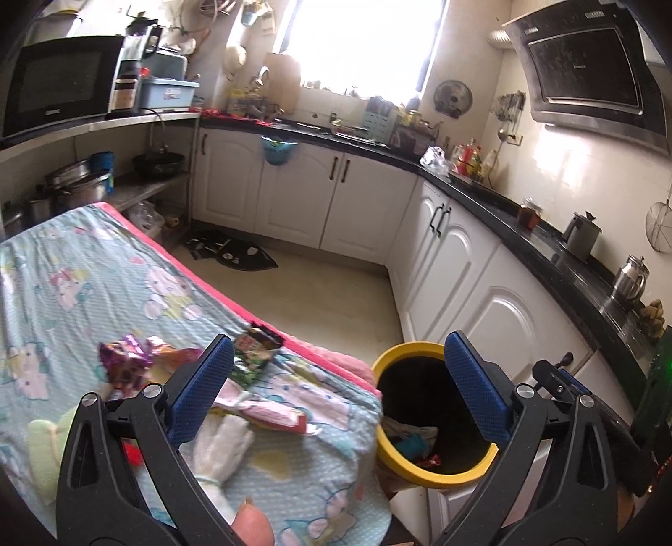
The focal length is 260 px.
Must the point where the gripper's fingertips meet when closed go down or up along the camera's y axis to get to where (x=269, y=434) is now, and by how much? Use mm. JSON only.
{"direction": "down", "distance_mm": 127}

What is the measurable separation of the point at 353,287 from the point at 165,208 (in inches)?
47.40

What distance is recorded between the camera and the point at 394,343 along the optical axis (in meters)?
1.17

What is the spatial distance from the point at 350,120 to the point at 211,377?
74.24 inches

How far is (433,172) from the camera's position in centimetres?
114.3

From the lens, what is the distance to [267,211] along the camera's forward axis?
4.696 feet

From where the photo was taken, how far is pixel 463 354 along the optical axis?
9.1cm

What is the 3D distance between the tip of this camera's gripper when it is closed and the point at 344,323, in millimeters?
1110

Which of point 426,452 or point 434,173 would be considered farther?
point 434,173

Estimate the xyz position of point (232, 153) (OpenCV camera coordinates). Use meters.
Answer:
(-0.570, -0.626, 1.246)

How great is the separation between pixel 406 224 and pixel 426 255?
1.184ft

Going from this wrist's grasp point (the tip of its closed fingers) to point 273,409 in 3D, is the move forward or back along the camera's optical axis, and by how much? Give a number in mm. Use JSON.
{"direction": "forward", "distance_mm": 79}

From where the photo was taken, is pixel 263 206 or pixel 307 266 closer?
pixel 263 206

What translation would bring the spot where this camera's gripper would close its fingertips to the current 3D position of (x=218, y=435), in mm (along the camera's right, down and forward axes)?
(-99, 107, 38)

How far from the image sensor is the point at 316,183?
52.67 inches

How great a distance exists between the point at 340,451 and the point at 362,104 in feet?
6.28

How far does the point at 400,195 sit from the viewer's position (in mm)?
1351

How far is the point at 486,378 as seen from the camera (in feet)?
0.24

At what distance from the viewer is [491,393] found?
0.222 feet

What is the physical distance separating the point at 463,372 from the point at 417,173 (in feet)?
4.49

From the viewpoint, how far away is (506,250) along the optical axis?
542mm

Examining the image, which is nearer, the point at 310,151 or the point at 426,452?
the point at 426,452

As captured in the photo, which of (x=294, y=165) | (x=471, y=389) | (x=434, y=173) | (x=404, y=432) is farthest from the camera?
(x=294, y=165)

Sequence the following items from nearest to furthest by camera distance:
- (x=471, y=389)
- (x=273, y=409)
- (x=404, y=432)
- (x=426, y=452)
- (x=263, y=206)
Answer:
(x=471, y=389), (x=273, y=409), (x=426, y=452), (x=404, y=432), (x=263, y=206)

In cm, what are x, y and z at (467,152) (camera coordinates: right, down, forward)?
(80.8, -70.9, 133.4)

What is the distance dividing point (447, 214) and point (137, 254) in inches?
38.32

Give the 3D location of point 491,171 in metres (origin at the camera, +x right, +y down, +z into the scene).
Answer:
(0.971, -0.596, 1.327)
